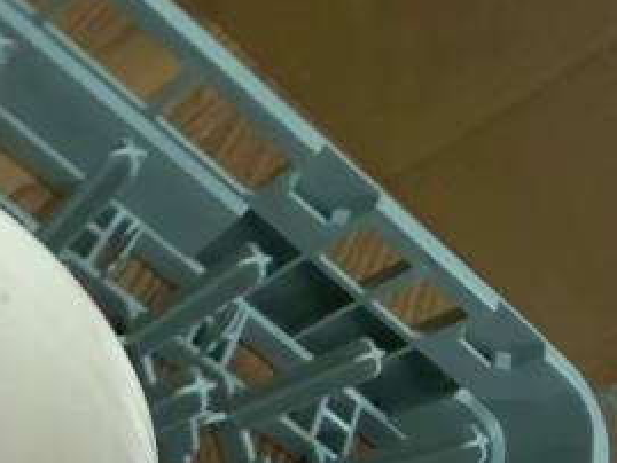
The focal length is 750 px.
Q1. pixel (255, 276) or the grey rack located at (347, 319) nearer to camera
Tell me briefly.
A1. That's pixel (255, 276).

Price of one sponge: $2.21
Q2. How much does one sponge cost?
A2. One sponge costs $2.21.

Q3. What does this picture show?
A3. It shows a close view of a grey-green plastic rack with prongs, with a pale rounded object at the lower left.

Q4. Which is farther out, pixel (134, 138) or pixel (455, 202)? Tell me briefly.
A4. Probably pixel (455, 202).

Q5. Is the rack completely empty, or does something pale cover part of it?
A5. A pale, rounded object covers part of the rack.

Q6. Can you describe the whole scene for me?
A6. A grey-green plastic rack with upright prongs and an open lattice base sits on a brown surface. A smooth, pale, rounded object is at the lower left, partly covering the rack. Brown shows through the gaps in the rack and fills the upper right of the view.

